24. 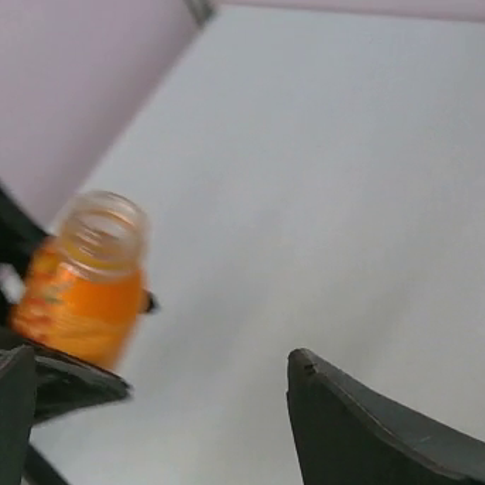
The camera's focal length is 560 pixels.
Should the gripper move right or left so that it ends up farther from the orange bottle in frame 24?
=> Right
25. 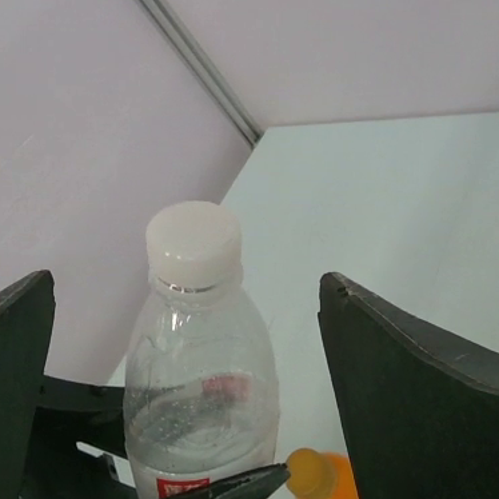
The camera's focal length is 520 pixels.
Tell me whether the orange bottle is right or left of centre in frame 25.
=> Right
